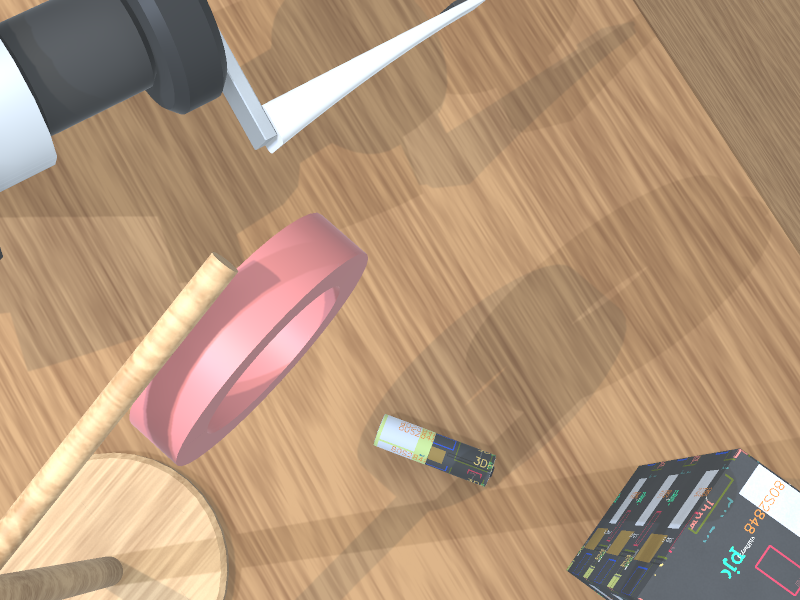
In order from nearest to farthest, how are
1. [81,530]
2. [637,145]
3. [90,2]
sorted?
[90,2], [81,530], [637,145]

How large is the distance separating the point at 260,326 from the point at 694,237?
36.1cm

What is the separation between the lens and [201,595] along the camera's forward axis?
0.695m

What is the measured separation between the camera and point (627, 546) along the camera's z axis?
0.584 metres

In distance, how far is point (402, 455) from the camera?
709 millimetres

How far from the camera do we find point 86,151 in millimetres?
748

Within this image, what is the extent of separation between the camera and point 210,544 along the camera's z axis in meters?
0.699

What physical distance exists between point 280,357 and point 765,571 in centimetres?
21.1

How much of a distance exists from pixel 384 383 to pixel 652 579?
0.860 feet

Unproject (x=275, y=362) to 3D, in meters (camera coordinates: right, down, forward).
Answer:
(-0.052, 0.026, 0.544)

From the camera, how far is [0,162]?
0.504 meters

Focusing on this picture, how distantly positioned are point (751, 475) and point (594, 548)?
18.2cm

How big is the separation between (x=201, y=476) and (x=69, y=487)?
0.071 m

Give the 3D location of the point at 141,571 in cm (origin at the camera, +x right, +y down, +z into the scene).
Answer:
(-13.8, 14.5, 69.7)

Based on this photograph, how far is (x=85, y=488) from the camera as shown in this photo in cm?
70.4

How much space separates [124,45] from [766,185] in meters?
1.160

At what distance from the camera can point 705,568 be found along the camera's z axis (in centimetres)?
49.4

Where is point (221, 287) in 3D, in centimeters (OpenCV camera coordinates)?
(-6.0, -0.4, 43.7)

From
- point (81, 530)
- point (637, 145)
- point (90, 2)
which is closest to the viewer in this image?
point (90, 2)

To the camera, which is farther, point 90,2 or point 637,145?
point 637,145

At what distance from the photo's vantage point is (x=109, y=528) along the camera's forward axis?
2.298 feet

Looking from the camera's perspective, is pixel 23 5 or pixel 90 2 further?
pixel 23 5
